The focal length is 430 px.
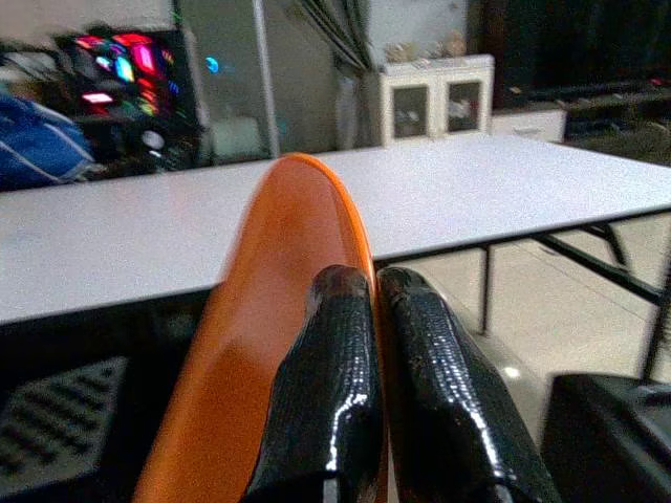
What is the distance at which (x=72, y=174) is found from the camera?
3.814 ft

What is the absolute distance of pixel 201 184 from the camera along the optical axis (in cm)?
92.7

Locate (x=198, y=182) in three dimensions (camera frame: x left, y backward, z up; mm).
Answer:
(302, -947, 145)

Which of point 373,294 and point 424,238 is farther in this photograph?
point 424,238

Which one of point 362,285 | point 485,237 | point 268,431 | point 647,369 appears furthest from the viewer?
point 647,369

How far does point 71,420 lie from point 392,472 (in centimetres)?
113.7

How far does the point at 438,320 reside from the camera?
0.07 meters

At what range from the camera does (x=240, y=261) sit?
0.20 metres

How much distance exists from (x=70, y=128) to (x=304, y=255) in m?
1.33

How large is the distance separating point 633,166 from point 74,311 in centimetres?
94.4

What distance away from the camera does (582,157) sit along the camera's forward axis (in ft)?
2.90

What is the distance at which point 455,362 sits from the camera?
6.2 cm

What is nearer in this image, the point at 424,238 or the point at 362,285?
the point at 362,285

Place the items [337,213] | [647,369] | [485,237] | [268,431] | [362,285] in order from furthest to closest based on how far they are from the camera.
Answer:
[647,369] > [485,237] > [337,213] > [362,285] > [268,431]

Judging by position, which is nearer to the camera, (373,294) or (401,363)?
(401,363)

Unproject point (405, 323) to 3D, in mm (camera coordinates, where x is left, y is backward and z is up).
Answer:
(-12, -71, -12)

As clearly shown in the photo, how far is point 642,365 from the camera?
0.90 m

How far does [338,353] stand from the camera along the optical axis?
0.206ft

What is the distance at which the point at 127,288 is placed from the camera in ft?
1.60

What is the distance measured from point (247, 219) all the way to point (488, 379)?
5.79 inches

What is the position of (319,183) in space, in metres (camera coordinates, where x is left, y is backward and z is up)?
(0.006, -0.155, 0.023)

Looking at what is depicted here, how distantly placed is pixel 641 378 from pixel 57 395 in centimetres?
132.1
